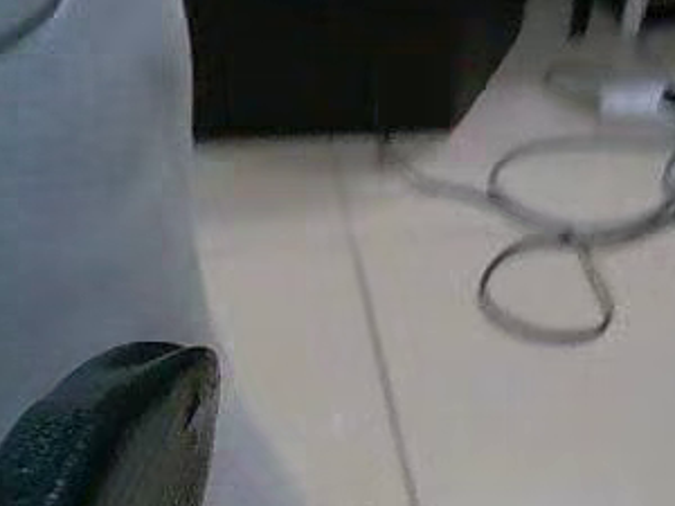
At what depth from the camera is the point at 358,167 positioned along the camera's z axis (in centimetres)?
114.0

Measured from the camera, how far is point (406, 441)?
0.801 meters

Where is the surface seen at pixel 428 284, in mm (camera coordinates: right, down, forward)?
(96, 34, 962)

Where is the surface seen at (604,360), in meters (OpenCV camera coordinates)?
(0.260, 0.106, 0.869)

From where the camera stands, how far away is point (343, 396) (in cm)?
84.5

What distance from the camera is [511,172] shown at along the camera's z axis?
1132 mm

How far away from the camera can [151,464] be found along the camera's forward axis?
0.268ft

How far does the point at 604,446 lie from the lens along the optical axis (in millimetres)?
789

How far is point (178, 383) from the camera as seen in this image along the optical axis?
89 mm

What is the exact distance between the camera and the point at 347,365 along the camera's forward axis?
0.874 meters

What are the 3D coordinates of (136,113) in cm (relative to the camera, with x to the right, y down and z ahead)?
(-6.7, -4.6, 32.0)

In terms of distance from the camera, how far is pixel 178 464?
0.300ft
